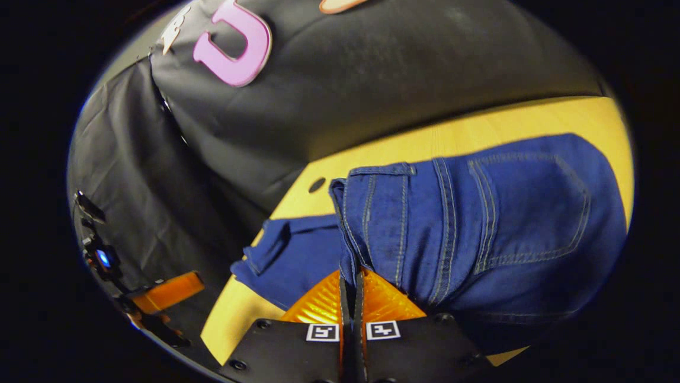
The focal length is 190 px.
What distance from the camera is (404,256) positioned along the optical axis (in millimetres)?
110

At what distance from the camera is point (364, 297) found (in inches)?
3.72

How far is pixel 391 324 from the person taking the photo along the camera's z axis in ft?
0.203

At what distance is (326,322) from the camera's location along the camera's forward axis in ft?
0.240

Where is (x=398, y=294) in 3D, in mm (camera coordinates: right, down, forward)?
(33, 69, 93)

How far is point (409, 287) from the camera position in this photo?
101 mm

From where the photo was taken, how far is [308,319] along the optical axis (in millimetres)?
75

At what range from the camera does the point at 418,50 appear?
202 millimetres

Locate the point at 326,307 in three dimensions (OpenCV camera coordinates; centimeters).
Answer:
(-0.8, 7.2, 8.7)

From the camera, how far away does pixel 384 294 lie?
0.314 feet

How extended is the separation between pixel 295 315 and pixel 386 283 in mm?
60

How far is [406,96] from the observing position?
0.948 feet

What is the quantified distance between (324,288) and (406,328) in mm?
64

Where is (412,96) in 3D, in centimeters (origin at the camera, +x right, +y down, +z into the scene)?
(12.7, -19.1, 28.4)
